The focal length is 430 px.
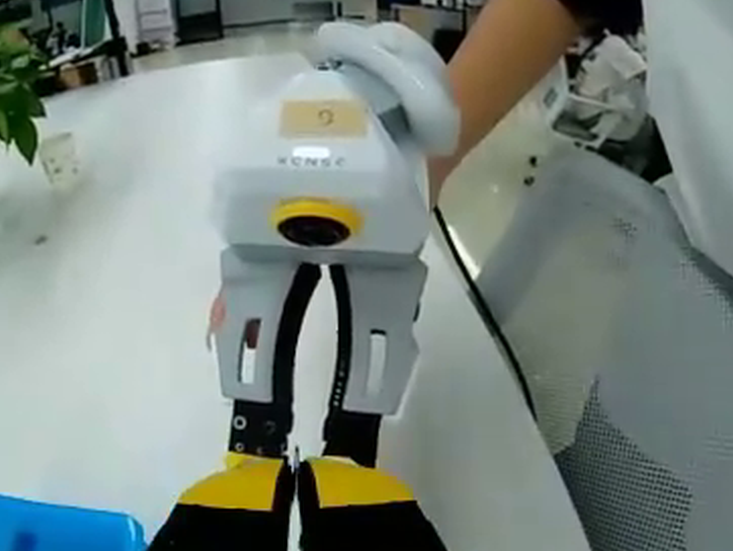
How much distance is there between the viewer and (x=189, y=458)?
24.5 cm

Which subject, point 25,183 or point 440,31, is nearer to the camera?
point 25,183

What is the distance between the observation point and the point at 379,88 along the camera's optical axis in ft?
0.43

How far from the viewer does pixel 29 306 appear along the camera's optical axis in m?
0.34

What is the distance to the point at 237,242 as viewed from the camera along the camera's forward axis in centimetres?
14.0

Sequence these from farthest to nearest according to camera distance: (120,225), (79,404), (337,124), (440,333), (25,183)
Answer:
(25,183) → (120,225) → (440,333) → (79,404) → (337,124)

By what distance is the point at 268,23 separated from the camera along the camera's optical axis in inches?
207.45

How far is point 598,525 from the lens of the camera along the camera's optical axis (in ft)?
0.78

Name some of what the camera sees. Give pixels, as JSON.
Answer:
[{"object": "mesh chair", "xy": [648, 446]}]

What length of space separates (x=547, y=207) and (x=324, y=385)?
8.99 inches

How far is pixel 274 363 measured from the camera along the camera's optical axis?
166 mm

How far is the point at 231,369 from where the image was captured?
0.17 metres

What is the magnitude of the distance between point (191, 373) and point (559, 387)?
0.949 ft

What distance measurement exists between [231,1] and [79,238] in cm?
614.5

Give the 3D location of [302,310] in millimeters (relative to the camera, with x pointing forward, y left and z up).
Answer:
(178, 27, -15)

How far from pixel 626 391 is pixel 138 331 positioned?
0.40 metres

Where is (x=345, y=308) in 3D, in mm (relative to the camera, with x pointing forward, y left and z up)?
(173, 9, -14)

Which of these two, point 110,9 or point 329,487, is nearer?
point 329,487
